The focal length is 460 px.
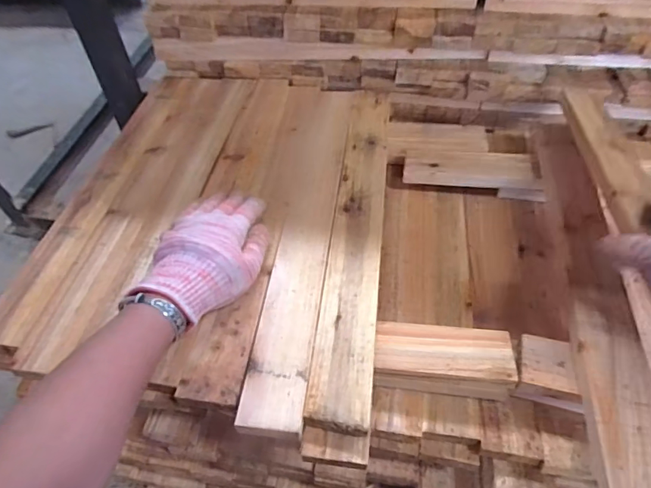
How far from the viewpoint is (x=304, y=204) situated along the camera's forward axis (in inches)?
20.38

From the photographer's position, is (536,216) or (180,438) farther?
(536,216)

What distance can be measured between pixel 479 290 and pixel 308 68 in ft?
1.40

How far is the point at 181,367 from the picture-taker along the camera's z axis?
38.3 centimetres

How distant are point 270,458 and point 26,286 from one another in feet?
1.01

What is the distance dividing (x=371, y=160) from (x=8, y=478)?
470 mm

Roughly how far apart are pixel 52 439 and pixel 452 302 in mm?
400

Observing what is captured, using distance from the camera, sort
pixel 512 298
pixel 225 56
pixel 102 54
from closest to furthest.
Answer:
pixel 512 298 < pixel 102 54 < pixel 225 56

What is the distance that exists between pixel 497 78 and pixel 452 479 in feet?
1.76

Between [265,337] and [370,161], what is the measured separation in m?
0.27

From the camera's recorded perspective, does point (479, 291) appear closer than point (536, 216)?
Yes

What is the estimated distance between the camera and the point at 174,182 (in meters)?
0.56

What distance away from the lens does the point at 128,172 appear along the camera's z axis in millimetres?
575

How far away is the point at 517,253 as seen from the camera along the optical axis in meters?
0.56

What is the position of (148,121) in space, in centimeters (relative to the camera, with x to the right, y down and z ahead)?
(-25.6, -17.6, 65.6)

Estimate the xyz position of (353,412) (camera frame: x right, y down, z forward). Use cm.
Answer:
(2.2, 13.2, 35.3)

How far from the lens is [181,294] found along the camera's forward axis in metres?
0.37

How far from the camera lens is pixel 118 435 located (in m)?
0.30

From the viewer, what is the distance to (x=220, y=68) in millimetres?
743

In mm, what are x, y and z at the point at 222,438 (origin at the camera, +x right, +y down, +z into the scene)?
(-113, 212, 482)

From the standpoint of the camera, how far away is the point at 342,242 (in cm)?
47.9

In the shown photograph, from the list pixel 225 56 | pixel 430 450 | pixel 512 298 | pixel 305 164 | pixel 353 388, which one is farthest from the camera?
pixel 225 56

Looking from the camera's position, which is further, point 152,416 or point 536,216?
point 536,216
